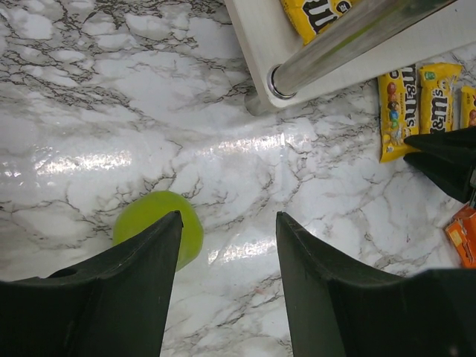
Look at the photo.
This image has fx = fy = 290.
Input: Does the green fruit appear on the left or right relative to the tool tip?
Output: Left.
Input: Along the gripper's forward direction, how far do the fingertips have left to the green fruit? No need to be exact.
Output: 44 mm.
